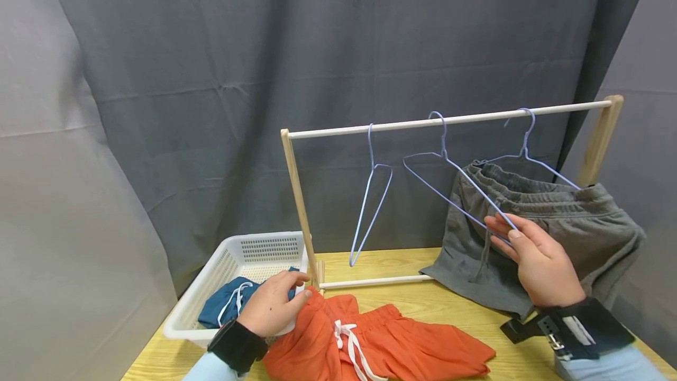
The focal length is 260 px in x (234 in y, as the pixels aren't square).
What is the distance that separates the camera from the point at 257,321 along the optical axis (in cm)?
38.2

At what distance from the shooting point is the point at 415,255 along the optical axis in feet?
2.520

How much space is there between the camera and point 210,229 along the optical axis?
2.505 feet

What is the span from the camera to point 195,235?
2.466 ft

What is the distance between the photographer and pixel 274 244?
790mm

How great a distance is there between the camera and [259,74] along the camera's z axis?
61.7 centimetres

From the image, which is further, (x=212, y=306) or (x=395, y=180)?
(x=395, y=180)

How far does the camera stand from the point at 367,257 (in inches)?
31.19

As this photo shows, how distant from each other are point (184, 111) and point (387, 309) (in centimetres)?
69.3

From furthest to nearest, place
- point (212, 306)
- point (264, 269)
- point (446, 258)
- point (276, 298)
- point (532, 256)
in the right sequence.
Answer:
point (264, 269) → point (446, 258) → point (212, 306) → point (276, 298) → point (532, 256)

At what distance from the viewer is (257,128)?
678 mm

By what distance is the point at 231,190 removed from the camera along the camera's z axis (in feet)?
2.394

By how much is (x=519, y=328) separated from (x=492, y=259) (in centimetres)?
37.3

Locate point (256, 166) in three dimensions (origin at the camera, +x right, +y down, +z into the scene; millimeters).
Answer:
(-204, -73, 720)

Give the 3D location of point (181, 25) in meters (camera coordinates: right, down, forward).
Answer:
(-0.319, -0.392, 0.559)

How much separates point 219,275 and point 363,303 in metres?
0.385

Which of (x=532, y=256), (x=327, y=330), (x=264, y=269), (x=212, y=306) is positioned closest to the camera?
(x=532, y=256)

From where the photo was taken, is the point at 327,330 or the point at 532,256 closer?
the point at 532,256

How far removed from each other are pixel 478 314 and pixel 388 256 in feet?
0.895

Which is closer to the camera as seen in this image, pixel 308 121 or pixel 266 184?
pixel 308 121

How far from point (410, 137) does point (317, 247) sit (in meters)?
0.436

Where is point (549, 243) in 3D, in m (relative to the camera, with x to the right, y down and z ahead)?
(0.283, 0.078, 0.333)

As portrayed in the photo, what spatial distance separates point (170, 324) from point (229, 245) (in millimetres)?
281
